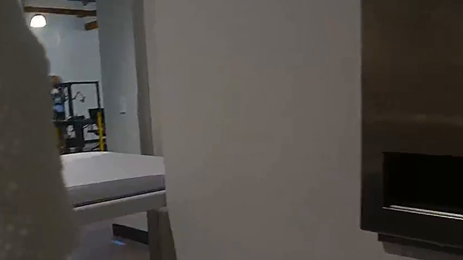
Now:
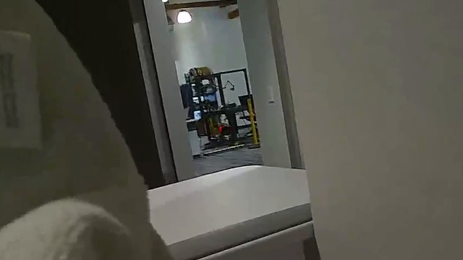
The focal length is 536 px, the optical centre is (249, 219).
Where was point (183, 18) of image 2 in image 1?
[37, 22]
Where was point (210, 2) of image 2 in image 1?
[68, 10]
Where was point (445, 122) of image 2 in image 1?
[307, 79]
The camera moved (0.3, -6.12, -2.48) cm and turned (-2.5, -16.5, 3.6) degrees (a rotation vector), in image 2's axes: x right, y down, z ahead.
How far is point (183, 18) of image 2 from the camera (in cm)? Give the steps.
In image 1: (37, 22)
Lens distortion: too large to triangulate
Depth: about 477.8 cm
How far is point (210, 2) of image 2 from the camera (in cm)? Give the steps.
In image 1: (68, 10)
Lens distortion: too large to triangulate
Depth: about 474.6 cm
